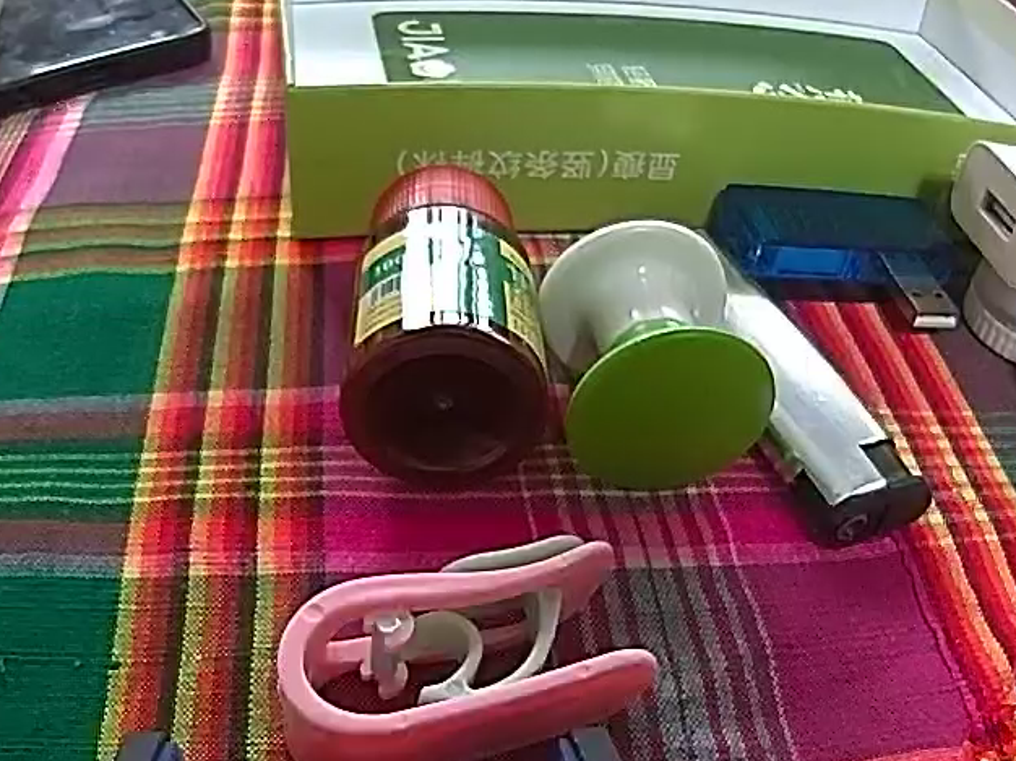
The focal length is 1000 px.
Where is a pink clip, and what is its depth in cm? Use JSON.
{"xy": [414, 617], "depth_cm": 12.4}
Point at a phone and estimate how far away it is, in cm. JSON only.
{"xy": [72, 8], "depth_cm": 28.4}
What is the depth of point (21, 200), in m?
0.219
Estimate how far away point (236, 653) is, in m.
0.138
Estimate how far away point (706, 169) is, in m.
0.192
